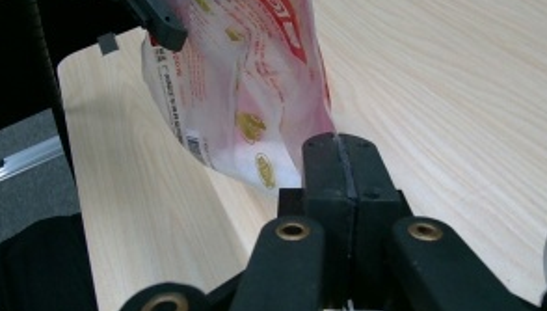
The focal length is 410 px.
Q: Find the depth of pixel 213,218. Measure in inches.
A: Around 12.5 inches
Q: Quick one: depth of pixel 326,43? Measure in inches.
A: Around 17.0 inches
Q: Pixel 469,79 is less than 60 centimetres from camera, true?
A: Yes
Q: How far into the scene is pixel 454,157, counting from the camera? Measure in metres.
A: Around 0.308 metres
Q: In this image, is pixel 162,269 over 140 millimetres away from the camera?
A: Yes
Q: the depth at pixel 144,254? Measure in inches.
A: Around 12.2 inches
